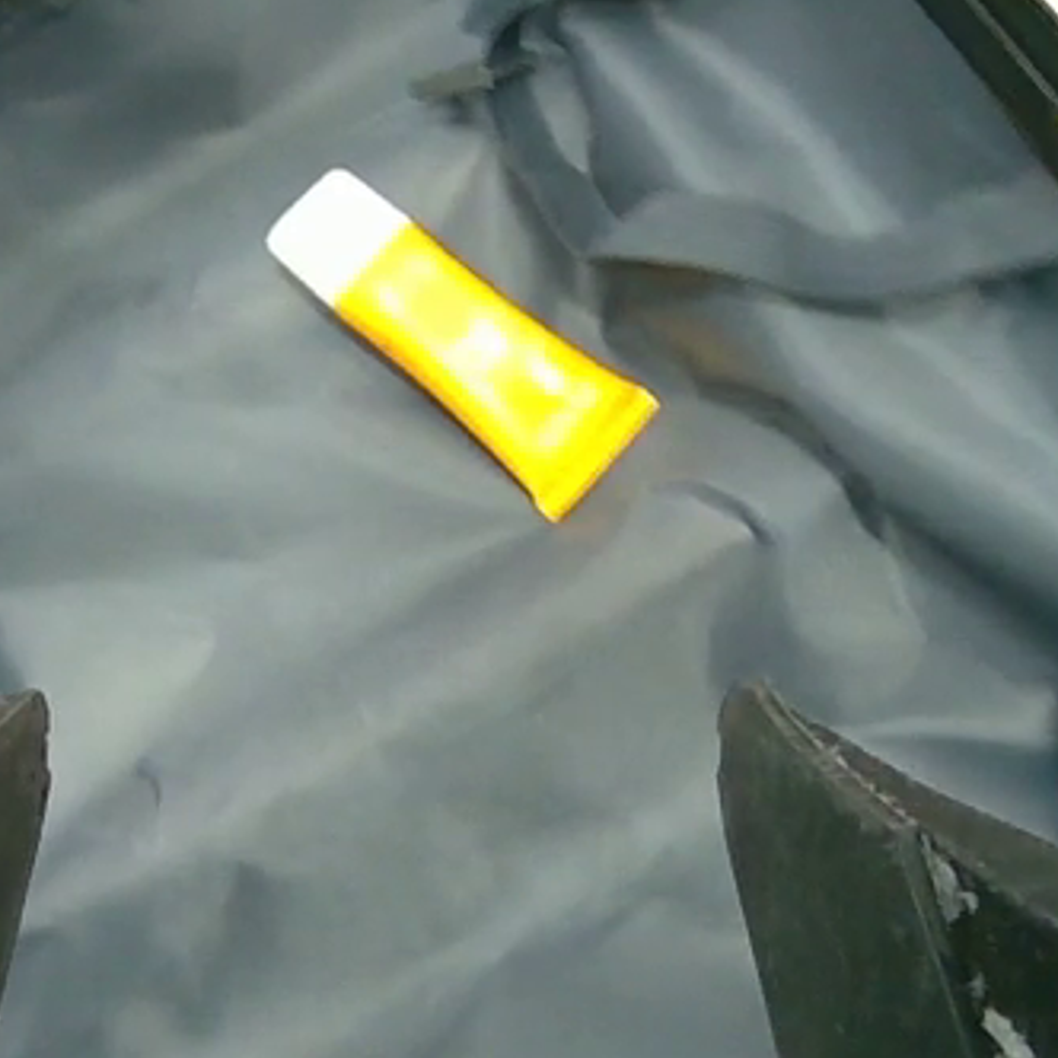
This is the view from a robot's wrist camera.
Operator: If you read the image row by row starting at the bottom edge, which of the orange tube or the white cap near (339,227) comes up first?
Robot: the orange tube
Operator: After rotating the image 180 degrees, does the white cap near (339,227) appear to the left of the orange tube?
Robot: no
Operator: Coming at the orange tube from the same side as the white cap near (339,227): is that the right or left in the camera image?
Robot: left
